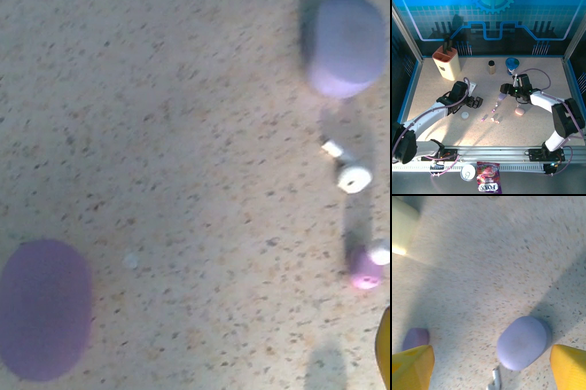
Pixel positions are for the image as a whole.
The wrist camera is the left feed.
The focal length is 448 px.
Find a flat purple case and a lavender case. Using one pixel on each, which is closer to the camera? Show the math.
Flat purple case: pixel (44, 310), depth ≈ 18.9 cm
Lavender case: pixel (345, 44), depth ≈ 23.9 cm
Compare the depths: 18.9 < 23.9
Closer to the camera: flat purple case
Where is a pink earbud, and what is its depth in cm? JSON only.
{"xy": [366, 269], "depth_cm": 21.4}
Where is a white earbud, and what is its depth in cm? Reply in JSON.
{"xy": [349, 172], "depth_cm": 23.3}
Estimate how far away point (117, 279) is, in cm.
22.0
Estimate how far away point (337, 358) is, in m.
0.214
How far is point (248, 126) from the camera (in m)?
0.249
